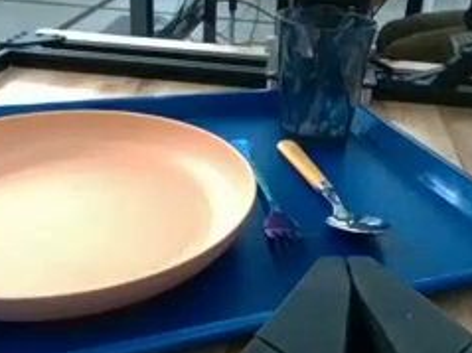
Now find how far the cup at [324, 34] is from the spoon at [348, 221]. 18.1 centimetres
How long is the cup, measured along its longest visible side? 12.0 centimetres
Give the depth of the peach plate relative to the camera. 43.5 centimetres
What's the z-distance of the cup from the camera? 55.3 centimetres
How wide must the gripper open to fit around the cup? 7.9 centimetres
